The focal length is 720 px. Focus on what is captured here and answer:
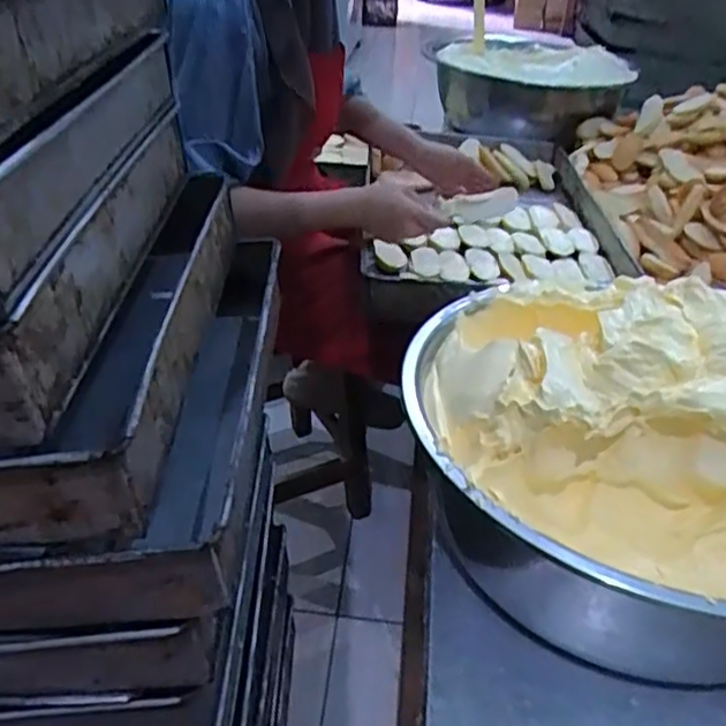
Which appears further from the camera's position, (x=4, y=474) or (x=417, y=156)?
(x=417, y=156)

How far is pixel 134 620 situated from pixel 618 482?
31.9 centimetres

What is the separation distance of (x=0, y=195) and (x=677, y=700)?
505 millimetres

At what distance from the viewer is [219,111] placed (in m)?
0.827

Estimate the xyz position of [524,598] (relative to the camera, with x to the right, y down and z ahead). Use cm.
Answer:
(11.7, 17.0, 52.2)

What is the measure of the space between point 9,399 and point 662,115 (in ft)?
4.496

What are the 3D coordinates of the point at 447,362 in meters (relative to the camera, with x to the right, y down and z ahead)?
(0.069, 0.000, 0.593)

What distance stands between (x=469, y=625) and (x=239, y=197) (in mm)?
567

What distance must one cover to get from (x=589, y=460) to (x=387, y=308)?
1.308ft

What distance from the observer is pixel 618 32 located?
1.791 meters

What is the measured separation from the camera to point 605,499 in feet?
1.622

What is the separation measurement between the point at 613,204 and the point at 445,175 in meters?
0.299

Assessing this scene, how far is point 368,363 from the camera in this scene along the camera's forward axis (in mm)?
915

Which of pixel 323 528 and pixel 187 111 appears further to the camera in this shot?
pixel 323 528

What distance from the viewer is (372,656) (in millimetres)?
1201

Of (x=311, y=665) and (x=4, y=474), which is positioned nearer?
(x=4, y=474)

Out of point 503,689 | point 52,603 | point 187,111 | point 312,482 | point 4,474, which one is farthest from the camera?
point 312,482

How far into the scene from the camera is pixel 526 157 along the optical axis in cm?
135.0

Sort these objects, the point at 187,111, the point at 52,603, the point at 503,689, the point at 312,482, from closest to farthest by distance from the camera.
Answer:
the point at 52,603 → the point at 503,689 → the point at 187,111 → the point at 312,482

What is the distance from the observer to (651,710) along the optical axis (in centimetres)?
48.3

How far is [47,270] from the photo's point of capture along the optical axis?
0.330 metres

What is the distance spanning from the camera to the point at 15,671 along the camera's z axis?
40.9 cm

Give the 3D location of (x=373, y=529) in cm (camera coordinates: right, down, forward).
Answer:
(2.1, 32.6, 141.6)
